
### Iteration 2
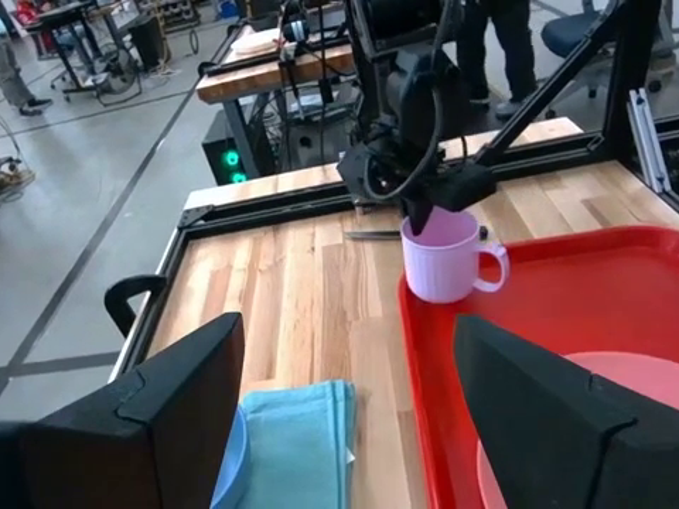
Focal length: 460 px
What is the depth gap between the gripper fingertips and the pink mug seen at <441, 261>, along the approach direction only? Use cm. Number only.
38.6

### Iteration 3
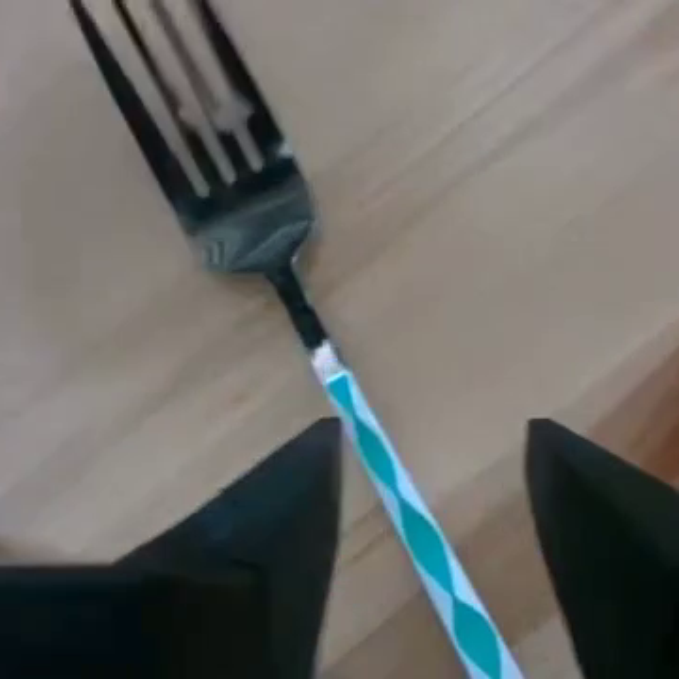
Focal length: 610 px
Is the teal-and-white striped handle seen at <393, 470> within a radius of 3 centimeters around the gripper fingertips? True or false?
false
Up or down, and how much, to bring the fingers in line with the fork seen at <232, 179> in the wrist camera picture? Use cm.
4.2 up

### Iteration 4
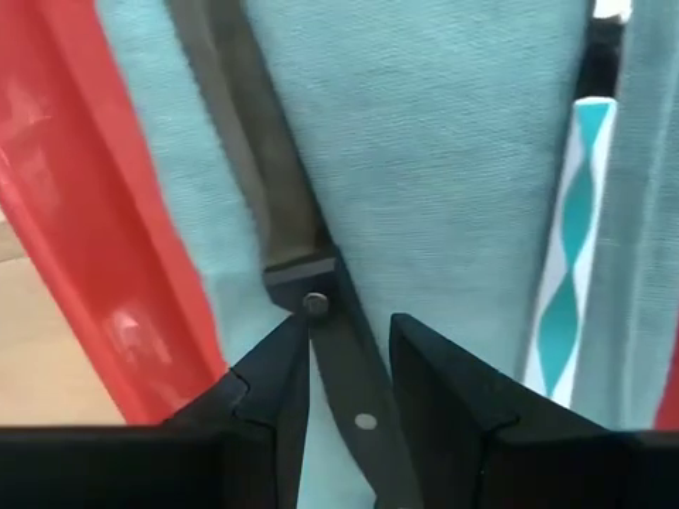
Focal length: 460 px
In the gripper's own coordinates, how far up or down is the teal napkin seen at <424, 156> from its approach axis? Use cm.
4.0 up
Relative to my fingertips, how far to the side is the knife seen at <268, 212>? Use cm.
2.3 left
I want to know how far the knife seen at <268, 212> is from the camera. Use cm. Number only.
13.1
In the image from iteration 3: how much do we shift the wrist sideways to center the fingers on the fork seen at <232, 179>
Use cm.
4.9 left
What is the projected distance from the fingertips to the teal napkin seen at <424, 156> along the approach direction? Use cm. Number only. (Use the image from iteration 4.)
2.0
